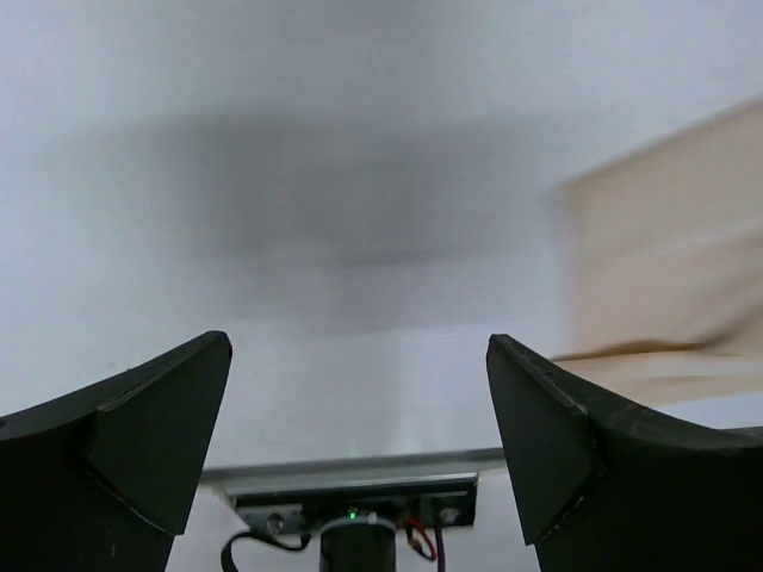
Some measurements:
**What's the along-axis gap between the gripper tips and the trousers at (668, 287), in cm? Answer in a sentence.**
The remaining forward travel before the fingers are even with the trousers at (668, 287) is 6 cm.

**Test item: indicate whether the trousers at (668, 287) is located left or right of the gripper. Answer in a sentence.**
To bring the tool in line with the trousers at (668, 287), nudge it right.

